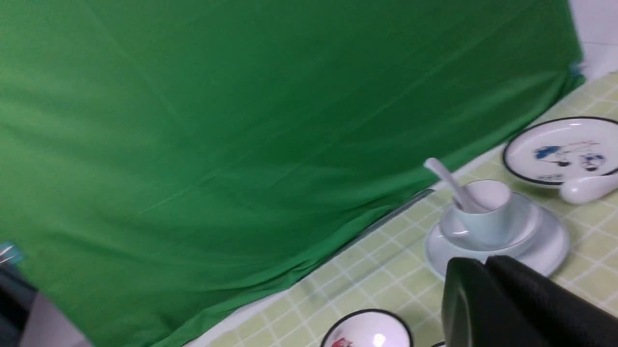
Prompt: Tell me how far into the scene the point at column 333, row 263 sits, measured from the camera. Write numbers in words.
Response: Seventy-one centimetres.

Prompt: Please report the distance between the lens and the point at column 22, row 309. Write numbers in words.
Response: One hundred seven centimetres.

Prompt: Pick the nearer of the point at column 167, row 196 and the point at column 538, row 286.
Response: The point at column 538, row 286.

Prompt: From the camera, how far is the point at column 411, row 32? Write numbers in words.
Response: Sixty-nine centimetres.

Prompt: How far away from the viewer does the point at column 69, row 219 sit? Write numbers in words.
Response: Sixty-one centimetres.

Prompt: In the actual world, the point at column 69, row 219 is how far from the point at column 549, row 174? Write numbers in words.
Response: Seventy-one centimetres.

